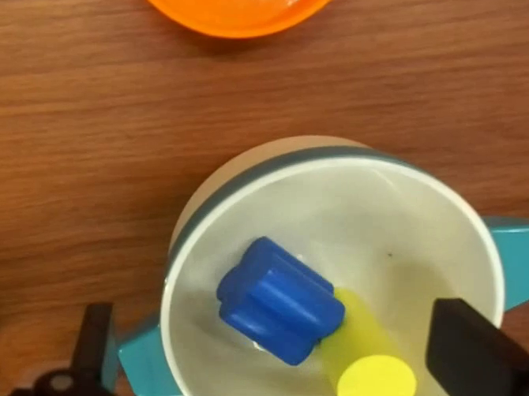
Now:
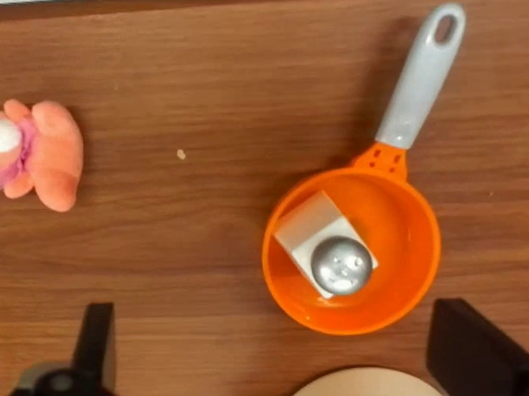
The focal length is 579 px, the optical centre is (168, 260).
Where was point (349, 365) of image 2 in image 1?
[278, 133]
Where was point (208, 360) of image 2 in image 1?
[75, 138]
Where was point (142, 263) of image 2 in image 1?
out of view
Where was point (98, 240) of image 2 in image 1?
out of view
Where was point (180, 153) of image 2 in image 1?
out of view
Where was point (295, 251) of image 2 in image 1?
out of view
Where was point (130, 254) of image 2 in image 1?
out of view
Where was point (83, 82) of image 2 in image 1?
out of view
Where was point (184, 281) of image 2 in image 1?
out of view
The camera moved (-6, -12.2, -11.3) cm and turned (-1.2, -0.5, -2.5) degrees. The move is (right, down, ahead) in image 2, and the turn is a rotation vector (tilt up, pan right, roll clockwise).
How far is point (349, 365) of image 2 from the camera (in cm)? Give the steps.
In image 1: (278, 133)
Lens distortion: small
Without the rotation = (278, 133) rotated by (1.2, 0.5, 2.5) degrees = (290, 125)
Disparity in y = 125 − 365 = -240 px
Pixels from centre = 125 − 260 = -135 px
Depth = (focal length × move down − pixels from centre × move ahead) / disparity = (579 × (-12.2) − (-135) × (-11.3)) / (-240) = (-7063.8 − 1525.5) / (-240) = -8589.3 / (-240) = 35.8 cm
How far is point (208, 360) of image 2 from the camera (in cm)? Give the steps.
In image 1: (75, 138)
Lens distortion: small
Without the rotation = (75, 138) rotated by (1.2, 0.5, 2.5) degrees = (85, 122)
Disparity in y = 122 − 360 = -238 px
Pixels from centre = 122 − 260 = -138 px
Depth = (focal length × move down − pixels from centre × move ahead) / disparity = (579 × (-12.2) − (-138) × (-11.3)) / (-238) = (-7063.8 − 1559.4) / (-238) = -8623.2 / (-238) = 36.2 cm
